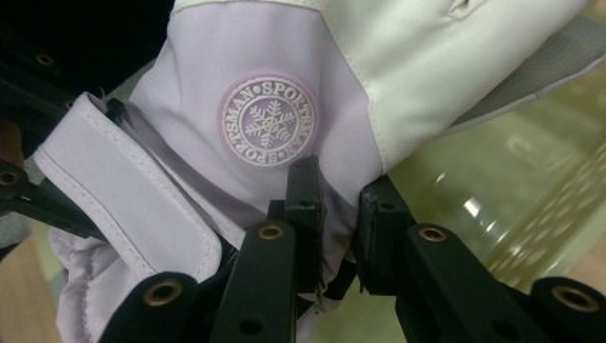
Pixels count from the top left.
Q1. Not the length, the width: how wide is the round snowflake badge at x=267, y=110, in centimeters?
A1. 3

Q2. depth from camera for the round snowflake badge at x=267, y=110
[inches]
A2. 4

